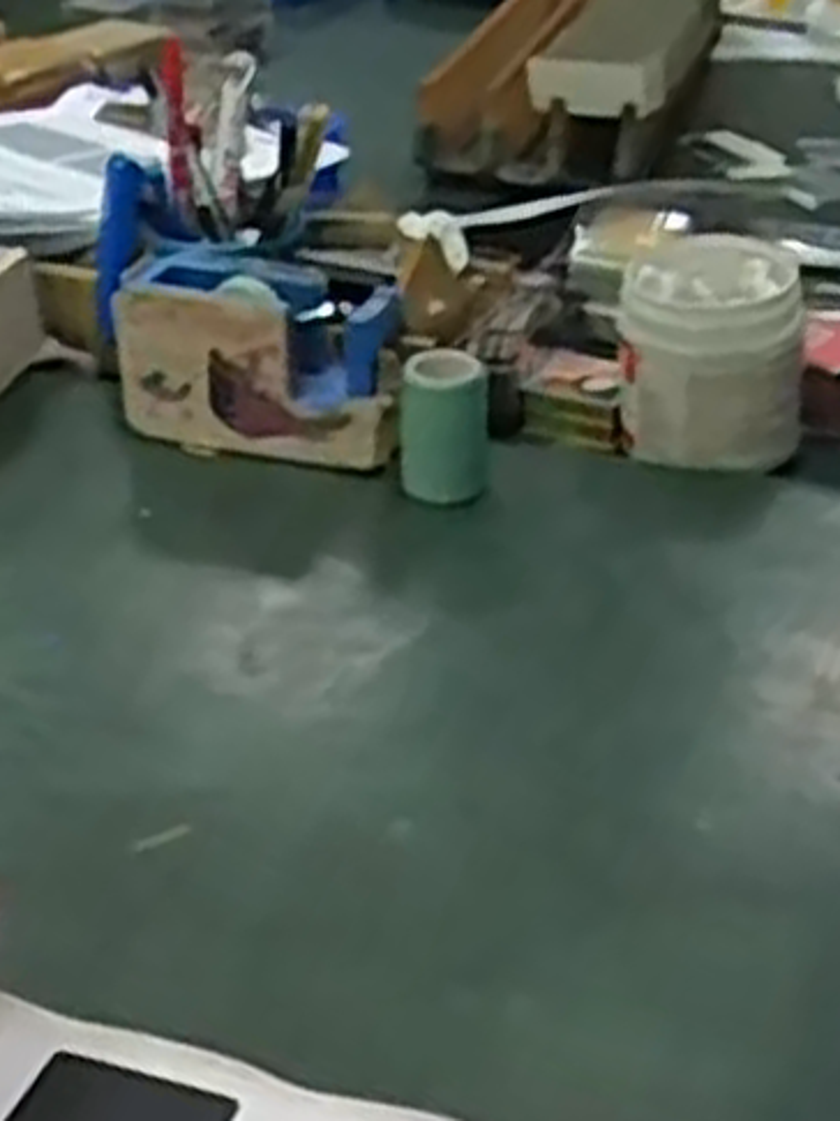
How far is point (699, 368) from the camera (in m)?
0.813
